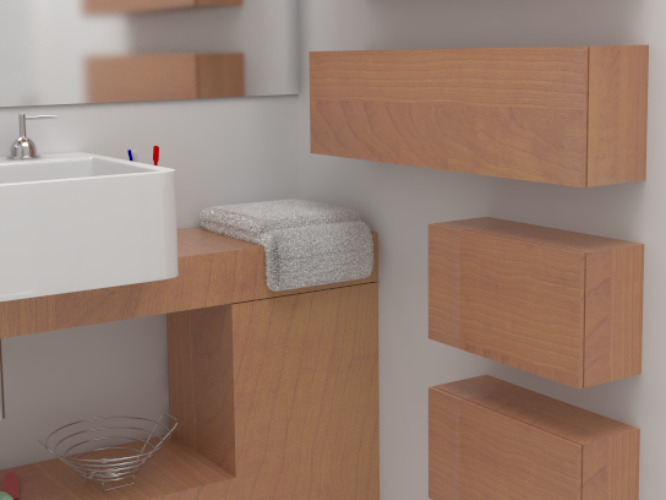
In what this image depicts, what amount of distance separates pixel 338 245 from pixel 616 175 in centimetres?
81

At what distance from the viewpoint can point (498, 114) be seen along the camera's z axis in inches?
81.5

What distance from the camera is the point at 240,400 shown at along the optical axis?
255 centimetres

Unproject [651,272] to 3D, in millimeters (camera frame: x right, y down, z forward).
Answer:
(578, 39, 2030)

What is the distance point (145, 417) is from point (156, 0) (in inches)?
42.0

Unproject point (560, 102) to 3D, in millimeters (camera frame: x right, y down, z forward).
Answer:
(400, -262, 1940)

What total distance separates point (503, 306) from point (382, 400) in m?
0.73

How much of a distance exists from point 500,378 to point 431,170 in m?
0.49

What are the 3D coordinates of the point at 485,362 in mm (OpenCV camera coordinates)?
(332, 244, 2434)

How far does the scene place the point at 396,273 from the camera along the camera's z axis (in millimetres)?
2665

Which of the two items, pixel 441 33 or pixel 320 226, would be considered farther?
pixel 320 226

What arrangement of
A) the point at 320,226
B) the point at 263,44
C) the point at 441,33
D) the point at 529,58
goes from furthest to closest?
the point at 263,44
the point at 320,226
the point at 441,33
the point at 529,58

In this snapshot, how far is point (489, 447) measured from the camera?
221 cm

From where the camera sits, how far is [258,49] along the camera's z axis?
284 centimetres

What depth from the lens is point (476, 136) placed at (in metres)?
2.13

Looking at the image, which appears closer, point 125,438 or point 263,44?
point 125,438

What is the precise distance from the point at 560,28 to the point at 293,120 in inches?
38.6

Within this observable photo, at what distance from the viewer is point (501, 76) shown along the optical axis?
205cm

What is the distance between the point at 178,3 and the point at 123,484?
3.87 feet

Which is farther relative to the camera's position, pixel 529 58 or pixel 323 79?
pixel 323 79

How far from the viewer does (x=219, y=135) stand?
2821mm

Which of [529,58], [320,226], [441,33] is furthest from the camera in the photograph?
[320,226]

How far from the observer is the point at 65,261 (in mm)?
2052
